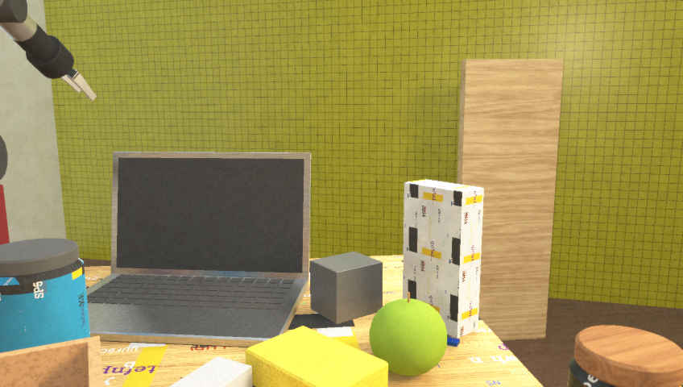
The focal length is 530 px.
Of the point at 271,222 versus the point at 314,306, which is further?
the point at 271,222

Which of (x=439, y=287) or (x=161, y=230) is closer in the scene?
(x=439, y=287)

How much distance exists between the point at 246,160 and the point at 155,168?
140 millimetres

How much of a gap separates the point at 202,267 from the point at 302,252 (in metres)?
0.15

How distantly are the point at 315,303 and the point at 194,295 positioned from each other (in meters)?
0.17

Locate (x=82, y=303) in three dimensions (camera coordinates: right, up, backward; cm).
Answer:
(-24.5, -10.4, -50.4)

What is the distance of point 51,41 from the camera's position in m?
0.95

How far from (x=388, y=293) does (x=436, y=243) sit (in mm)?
162

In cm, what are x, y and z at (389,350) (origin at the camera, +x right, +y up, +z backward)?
(4.5, -14.6, -49.7)

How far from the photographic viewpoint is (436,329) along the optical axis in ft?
1.65

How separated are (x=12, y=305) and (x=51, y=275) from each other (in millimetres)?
38

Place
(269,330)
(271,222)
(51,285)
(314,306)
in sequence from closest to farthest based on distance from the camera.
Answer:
1. (51,285)
2. (269,330)
3. (314,306)
4. (271,222)

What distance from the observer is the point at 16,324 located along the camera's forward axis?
0.46 m

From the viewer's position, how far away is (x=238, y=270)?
0.78m

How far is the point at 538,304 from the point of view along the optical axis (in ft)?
7.73

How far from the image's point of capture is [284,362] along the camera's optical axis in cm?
46.9

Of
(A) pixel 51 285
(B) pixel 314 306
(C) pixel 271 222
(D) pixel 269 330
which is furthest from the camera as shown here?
(C) pixel 271 222

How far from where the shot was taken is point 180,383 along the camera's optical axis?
1.478ft

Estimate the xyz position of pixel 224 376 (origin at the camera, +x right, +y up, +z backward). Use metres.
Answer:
(-0.102, -0.158, -0.462)

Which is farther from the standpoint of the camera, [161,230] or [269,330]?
[161,230]

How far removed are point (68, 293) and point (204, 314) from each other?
0.19 metres

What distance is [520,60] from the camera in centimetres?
216.1

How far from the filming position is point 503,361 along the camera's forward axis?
1.806 feet
